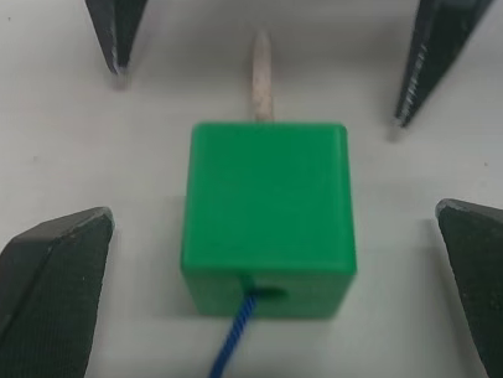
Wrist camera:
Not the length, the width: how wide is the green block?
Side to side, the width of the green block is about 2.8 centimeters.
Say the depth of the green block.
From the look of it, the green block is 8.4 centimeters from the camera.
